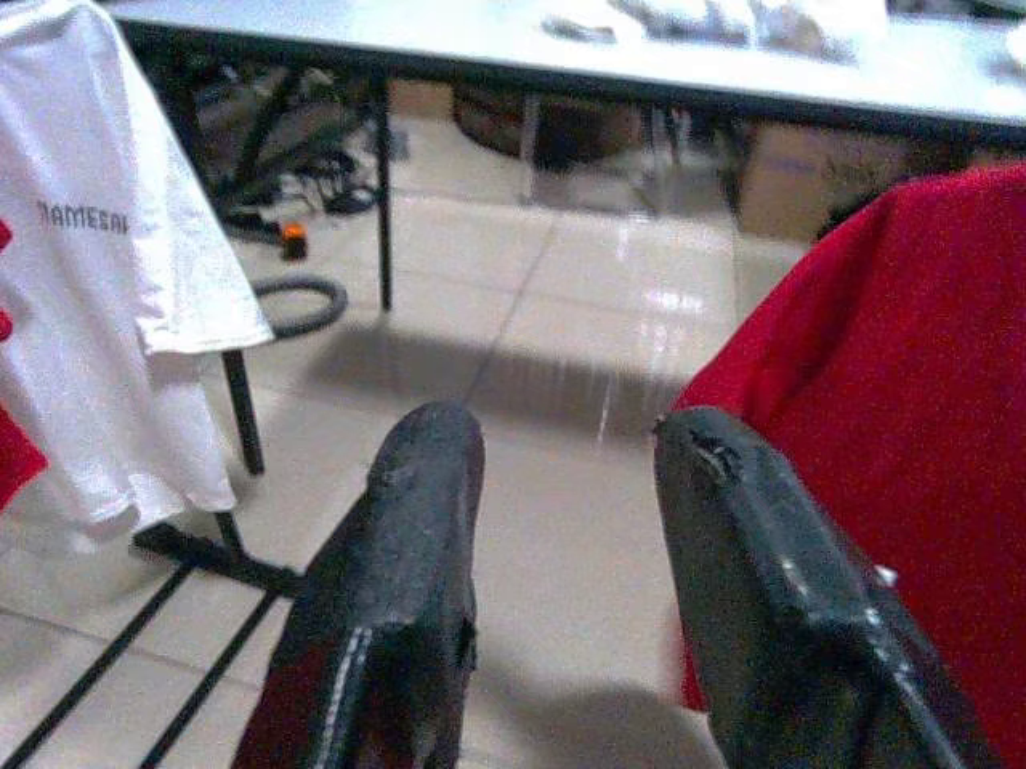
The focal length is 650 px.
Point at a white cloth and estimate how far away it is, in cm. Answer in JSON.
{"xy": [122, 279], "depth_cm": 52.8}
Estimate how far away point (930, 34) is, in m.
0.856
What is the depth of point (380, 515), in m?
0.068
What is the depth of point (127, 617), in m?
0.847
